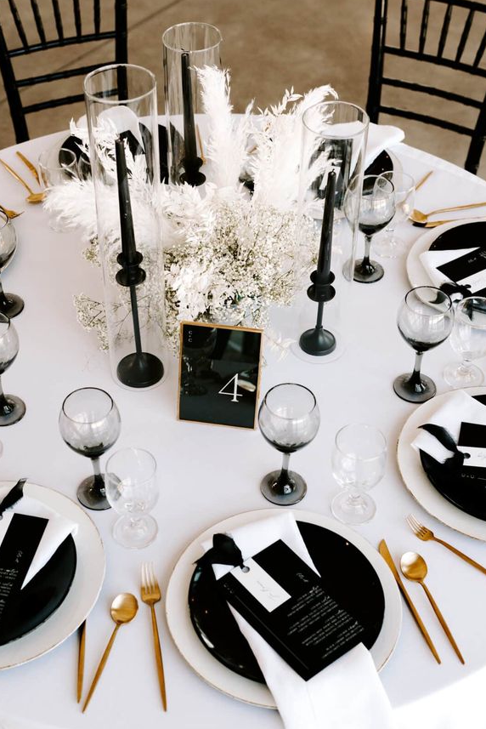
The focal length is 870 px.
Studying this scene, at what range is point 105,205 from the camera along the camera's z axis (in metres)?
1.51

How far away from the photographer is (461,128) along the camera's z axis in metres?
2.69

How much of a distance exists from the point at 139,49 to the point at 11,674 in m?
3.89

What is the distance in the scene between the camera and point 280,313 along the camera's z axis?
1835mm

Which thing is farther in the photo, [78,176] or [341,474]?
[78,176]

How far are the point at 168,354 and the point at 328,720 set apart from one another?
0.80m

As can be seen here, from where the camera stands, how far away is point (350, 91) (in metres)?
4.24

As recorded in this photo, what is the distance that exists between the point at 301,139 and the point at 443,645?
915 millimetres

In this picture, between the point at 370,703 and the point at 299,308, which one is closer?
the point at 370,703

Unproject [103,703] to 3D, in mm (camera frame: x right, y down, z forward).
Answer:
(-198, 479, 1207)

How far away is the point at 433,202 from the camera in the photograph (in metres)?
2.09

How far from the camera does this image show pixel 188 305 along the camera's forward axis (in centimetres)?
151

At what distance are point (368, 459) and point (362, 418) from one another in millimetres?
257

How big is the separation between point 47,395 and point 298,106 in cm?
75

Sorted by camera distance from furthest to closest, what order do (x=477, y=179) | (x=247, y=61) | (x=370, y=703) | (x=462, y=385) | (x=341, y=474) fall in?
1. (x=247, y=61)
2. (x=477, y=179)
3. (x=462, y=385)
4. (x=341, y=474)
5. (x=370, y=703)

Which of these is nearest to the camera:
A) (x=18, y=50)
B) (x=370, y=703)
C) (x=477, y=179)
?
(x=370, y=703)

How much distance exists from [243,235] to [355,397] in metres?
0.38

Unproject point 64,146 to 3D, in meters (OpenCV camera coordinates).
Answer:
(-0.45, -0.54, 2.17)

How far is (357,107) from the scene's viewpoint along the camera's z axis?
5.49 ft

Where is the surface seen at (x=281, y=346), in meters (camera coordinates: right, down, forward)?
(0.07, -0.03, 1.63)

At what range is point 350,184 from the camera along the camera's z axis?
1.64m

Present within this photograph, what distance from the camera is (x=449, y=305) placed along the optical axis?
65.0 inches
